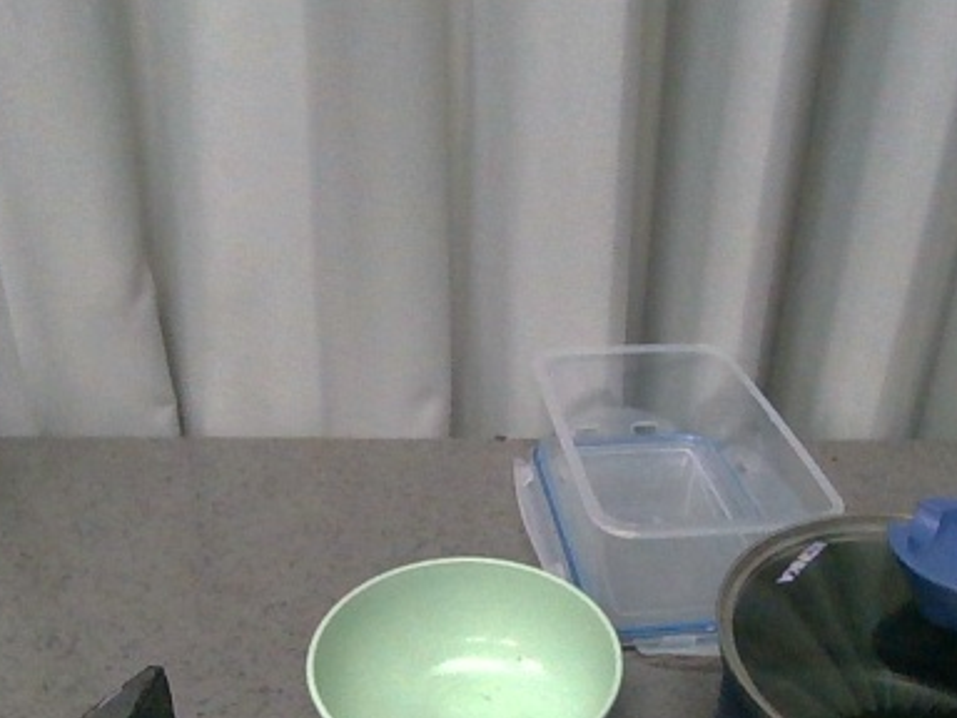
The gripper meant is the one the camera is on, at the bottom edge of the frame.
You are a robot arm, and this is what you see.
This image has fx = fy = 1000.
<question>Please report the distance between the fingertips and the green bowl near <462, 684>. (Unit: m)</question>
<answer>approx. 0.394 m</answer>
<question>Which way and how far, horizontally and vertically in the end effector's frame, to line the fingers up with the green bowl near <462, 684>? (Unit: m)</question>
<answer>left by 0.019 m; down by 0.265 m</answer>
